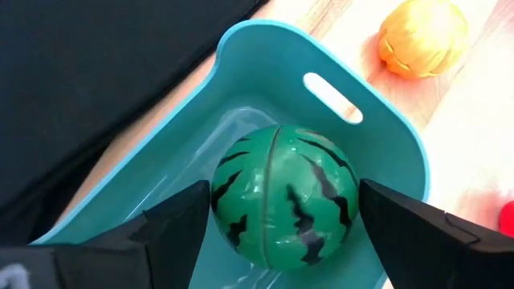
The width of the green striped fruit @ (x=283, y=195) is 57mm.
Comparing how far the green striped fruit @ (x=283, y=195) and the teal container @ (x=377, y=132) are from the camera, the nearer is the green striped fruit.
